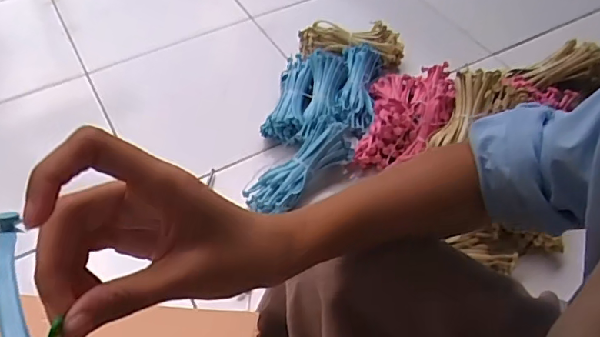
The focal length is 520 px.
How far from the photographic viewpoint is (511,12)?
1476 millimetres

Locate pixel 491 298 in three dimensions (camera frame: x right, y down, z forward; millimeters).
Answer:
(139, 95, 375)

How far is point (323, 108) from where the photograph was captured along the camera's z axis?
36.06 inches

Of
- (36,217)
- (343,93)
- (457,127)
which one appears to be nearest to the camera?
(36,217)

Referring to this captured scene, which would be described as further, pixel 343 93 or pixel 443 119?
pixel 343 93

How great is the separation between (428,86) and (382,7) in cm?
49.2

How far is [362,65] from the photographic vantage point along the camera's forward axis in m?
0.985

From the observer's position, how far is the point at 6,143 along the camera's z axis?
3.564 ft

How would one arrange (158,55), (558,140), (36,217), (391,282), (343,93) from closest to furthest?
1. (36,217)
2. (558,140)
3. (391,282)
4. (343,93)
5. (158,55)

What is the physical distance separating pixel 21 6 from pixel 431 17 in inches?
40.37

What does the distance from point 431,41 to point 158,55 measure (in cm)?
75.4

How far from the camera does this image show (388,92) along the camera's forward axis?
0.968 m

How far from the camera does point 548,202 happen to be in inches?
12.80

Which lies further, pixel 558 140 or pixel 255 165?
pixel 255 165

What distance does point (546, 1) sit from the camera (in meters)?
1.489

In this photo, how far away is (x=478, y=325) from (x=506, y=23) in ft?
4.360

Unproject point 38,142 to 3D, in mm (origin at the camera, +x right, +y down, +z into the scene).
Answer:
(-569, -56, 1123)

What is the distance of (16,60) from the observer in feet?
3.970

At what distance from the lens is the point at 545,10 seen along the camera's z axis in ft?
4.961

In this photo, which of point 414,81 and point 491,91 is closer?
point 491,91

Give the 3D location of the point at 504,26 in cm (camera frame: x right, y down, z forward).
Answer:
(59.3, -41.2, 149.5)

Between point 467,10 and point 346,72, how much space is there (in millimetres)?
606

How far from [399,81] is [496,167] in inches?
25.46
